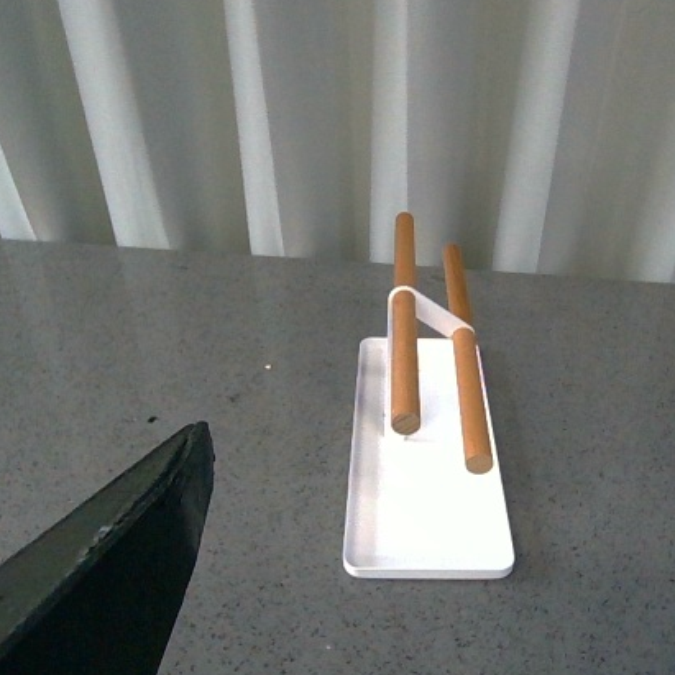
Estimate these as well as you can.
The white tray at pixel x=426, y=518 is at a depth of 43.6 cm.
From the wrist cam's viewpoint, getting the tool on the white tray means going down.
